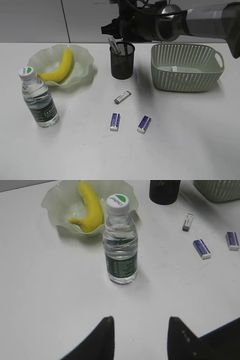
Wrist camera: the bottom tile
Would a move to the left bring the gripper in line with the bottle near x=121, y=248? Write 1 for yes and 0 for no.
1
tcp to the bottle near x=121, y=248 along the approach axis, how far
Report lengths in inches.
~8.6 inches
